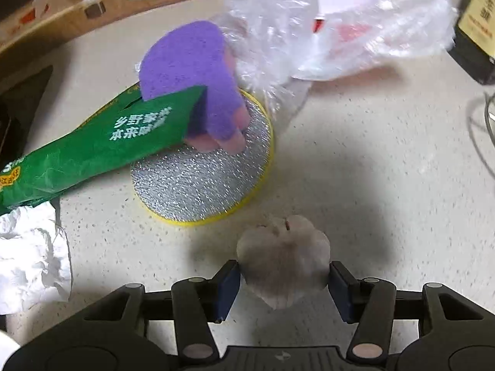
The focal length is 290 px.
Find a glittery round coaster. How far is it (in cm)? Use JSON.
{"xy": [186, 185], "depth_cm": 19.2}
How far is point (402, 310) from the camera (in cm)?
8.2
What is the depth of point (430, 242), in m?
0.19
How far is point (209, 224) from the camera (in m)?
0.19
